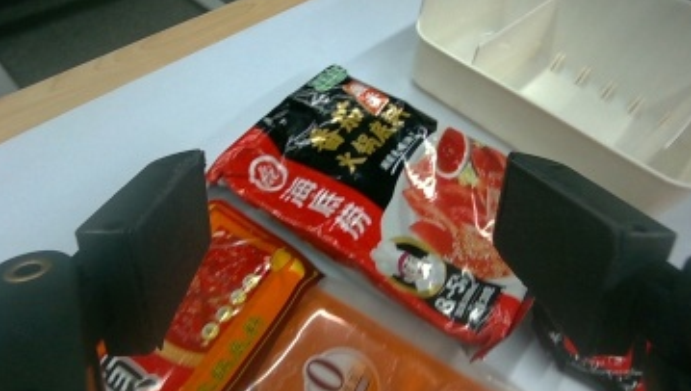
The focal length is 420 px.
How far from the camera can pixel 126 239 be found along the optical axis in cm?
6.6

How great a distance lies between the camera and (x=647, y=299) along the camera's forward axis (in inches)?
2.84

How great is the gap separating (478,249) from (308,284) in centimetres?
9.9

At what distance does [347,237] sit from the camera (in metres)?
0.23

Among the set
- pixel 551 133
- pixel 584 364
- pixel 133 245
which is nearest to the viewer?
pixel 133 245

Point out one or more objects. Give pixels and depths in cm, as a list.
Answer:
- white box (595, 72): 37.5 cm

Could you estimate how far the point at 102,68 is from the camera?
363 millimetres

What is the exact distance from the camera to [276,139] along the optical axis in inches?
10.85

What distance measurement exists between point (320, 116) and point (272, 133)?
3.9 centimetres

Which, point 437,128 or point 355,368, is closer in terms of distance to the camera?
point 355,368

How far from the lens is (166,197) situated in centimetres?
7.9

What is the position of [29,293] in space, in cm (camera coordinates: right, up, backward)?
(-4.7, -1.5, -5.9)

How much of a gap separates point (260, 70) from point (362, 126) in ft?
0.41

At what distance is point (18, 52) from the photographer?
1313 mm

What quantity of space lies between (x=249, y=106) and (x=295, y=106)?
0.06 metres

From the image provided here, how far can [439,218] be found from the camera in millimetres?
256

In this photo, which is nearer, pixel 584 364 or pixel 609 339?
pixel 609 339

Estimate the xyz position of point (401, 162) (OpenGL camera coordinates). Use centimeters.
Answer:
(3.6, 2.2, -27.8)
